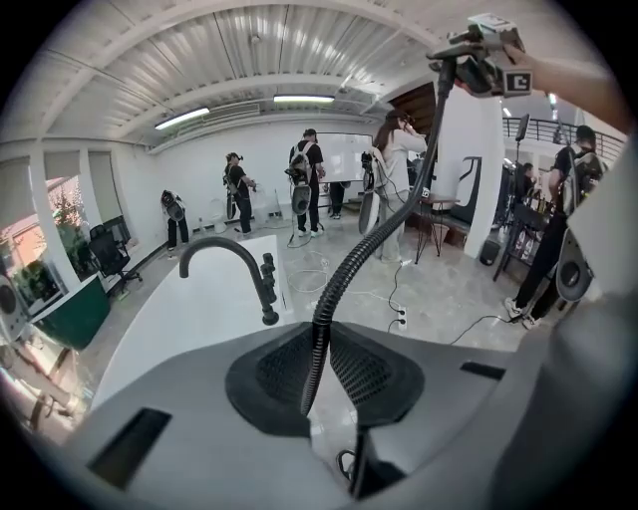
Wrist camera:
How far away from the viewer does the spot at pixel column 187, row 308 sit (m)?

about 0.728 m

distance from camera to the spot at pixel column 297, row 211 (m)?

about 2.160 m

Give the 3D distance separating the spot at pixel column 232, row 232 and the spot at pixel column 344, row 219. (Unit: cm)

about 252.0 cm

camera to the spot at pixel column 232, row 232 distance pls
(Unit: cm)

about 313.5 cm

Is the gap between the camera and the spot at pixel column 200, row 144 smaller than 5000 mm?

yes

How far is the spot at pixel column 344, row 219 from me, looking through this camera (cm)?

about 316.2 cm

